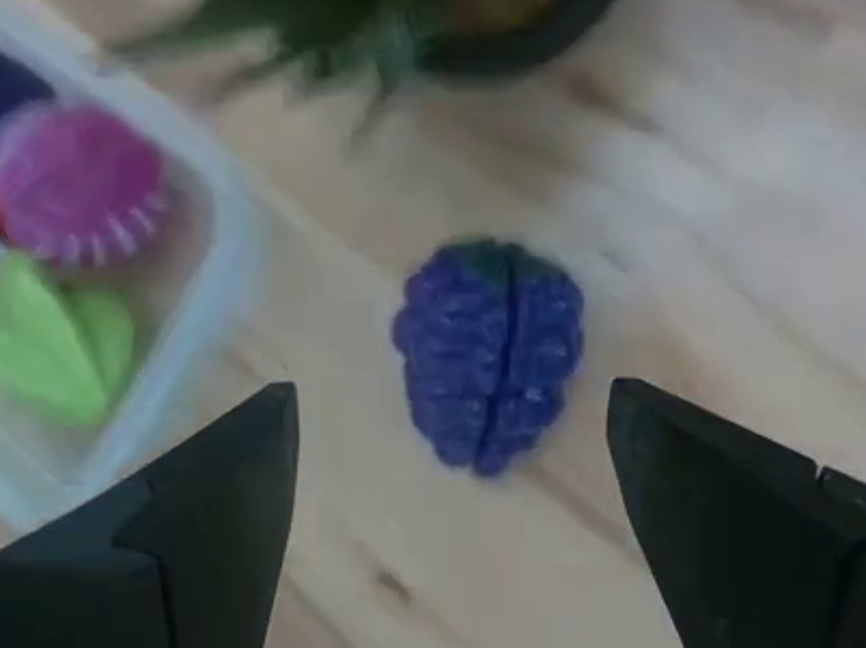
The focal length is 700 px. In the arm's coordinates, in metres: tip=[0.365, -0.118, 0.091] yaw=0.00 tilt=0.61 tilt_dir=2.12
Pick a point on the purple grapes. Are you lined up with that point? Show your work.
Purple grapes: at (492, 351)
Where the gripper would land, going straight down: (526, 399)
Gap right in the image ≈ -0.006 m
Gap up in the image ≈ 0.011 m
Image right, in the arm's axes = (cos(yaw), sin(yaw)) = (cos(0.00), sin(0.00)) = (1.000, 0.000)
Image up, in the arm's axes = (-sin(yaw), cos(yaw)) = (0.000, 1.000)
Move = gap right × image right + gap up × image up = -0.006 × (1.000, 0.000) + 0.011 × (0.000, 1.000) = (-0.006, 0.011) m
New position = tip + move = (0.365, -0.118) + (-0.006, 0.011) = (0.359, -0.107) m
Distance to move = √((-0.006)² + 0.011²) = 0.013 m
Lined up (within 0.02 m)? 0.013 < 0.02, so yes
